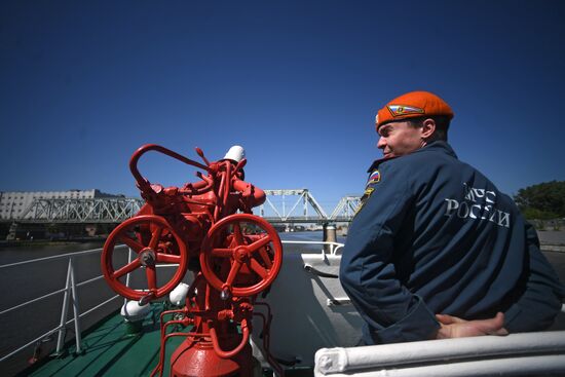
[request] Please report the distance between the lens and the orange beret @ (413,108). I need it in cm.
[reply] approximately 109 cm
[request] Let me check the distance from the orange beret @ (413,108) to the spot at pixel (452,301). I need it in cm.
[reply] approximately 62 cm
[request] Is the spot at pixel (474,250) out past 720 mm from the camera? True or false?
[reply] true
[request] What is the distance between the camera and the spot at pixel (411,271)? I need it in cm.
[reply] approximately 93 cm
